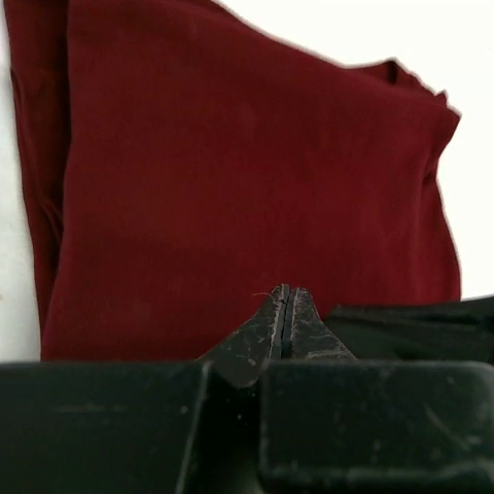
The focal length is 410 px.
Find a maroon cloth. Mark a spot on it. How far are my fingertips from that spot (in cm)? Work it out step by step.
Where the fingertips would meet: pixel (291, 296), depth ~ 14.9 cm
Maroon cloth: pixel (239, 165), depth ~ 19.3 cm
Ahead = object depth - fingertip depth = 19.3 - 14.9 = 4.4 cm
Right of the fingertips ~ -2.7 cm
Down from the fingertips ~ -5.8 cm
Total distance = sqrt(ahead**2 + right**2 + down**2) = sqrt(4.4**2 + (-2.7)**2 + (-5.8)**2) = 7.8 cm
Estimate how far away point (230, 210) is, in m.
0.19
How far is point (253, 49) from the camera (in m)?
0.19
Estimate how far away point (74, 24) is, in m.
0.16
